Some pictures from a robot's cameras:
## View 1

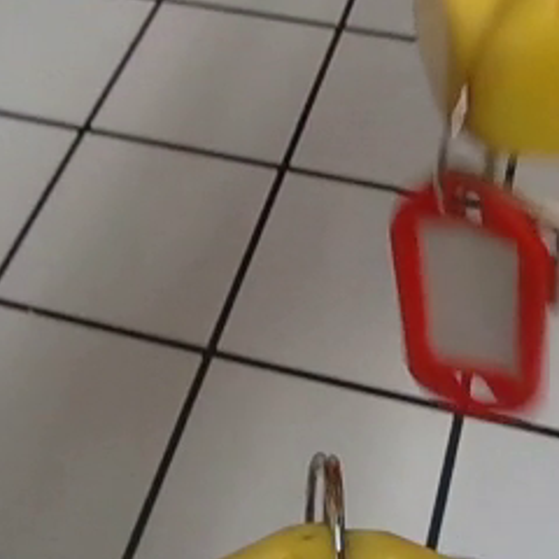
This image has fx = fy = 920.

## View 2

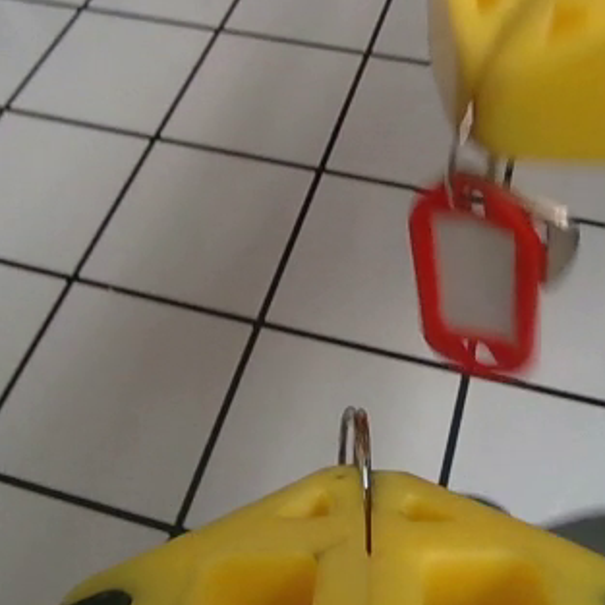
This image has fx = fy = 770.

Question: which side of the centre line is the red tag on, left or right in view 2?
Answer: Right

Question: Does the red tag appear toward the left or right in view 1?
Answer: Right

